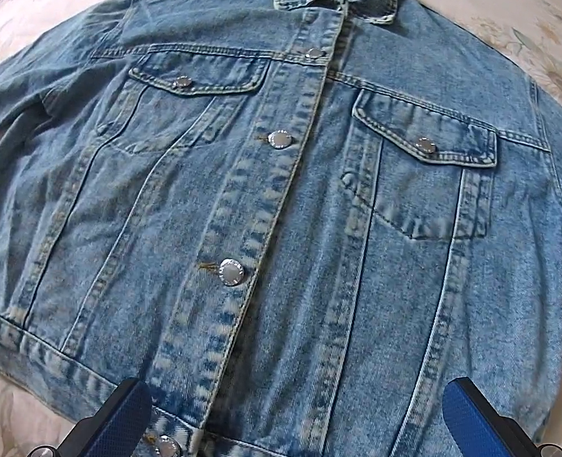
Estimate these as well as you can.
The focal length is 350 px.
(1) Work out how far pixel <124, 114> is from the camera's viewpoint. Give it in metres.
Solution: About 0.298 metres.
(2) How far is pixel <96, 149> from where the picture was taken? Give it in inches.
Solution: The depth is 10.4 inches.
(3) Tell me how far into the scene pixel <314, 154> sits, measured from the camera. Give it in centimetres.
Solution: Its depth is about 27.1 centimetres.
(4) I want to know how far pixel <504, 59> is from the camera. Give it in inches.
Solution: Its depth is about 13.4 inches.
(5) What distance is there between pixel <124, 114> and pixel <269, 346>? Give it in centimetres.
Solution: That's roughly 24.9 centimetres.
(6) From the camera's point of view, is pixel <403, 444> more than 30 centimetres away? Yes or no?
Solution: no
